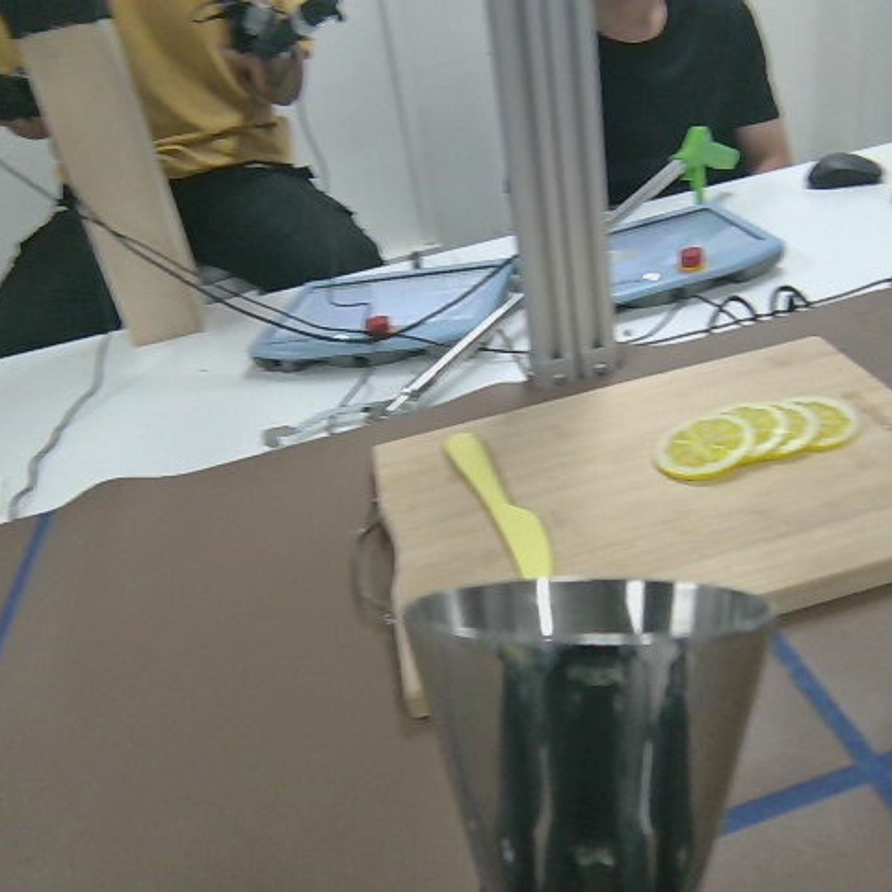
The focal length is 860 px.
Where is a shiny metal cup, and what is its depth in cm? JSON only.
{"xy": [590, 701], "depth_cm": 9.2}
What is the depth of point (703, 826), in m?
0.105
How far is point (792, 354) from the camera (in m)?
0.609
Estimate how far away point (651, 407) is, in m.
0.577
